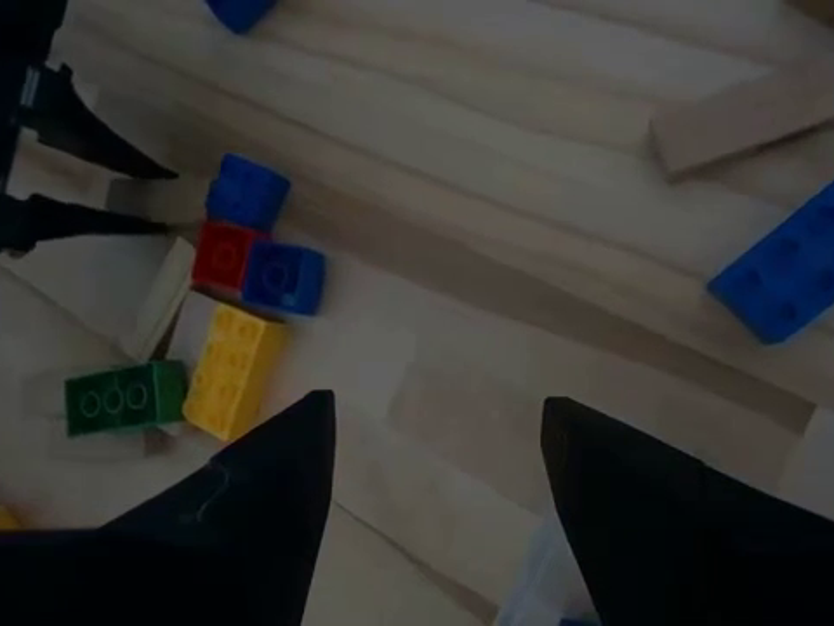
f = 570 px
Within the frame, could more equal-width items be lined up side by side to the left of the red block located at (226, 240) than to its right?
no
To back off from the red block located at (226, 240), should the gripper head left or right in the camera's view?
right
